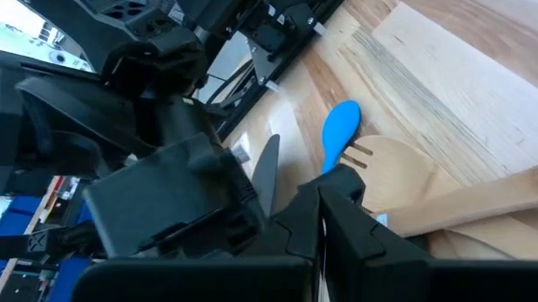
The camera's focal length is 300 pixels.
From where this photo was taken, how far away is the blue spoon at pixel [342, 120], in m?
Roughly 0.300 metres from the viewpoint.
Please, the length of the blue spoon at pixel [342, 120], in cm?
Roughly 6.6 centimetres at its longest.
